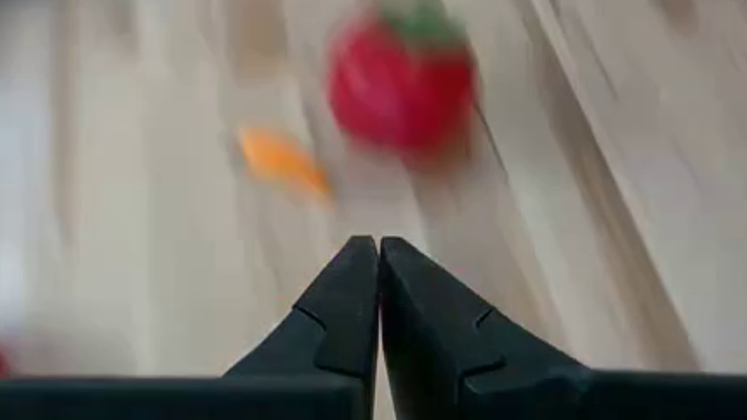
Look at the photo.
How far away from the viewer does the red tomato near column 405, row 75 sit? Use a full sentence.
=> The camera sees the red tomato near column 405, row 75 at a depth of 8.7 in.
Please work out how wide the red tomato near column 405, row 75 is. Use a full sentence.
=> A gripper closing on the red tomato near column 405, row 75 needs an opening of about 2.4 in.
